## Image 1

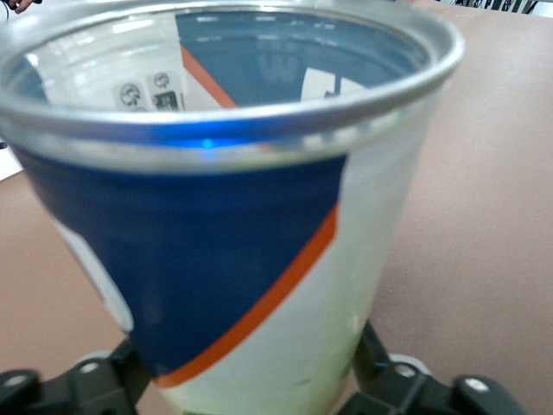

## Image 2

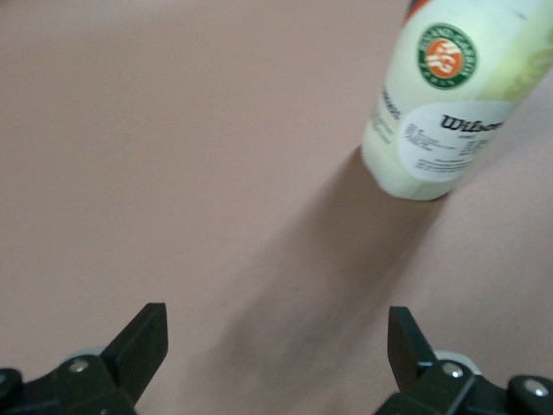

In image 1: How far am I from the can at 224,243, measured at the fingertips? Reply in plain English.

Measured at the fingertips, my distance to the can at 224,243 is 8.5 cm.

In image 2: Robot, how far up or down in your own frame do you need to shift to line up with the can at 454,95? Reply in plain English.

On the wrist cam picture, the can at 454,95 is away from where the fingers aim, vertically, by 10.3 cm up.

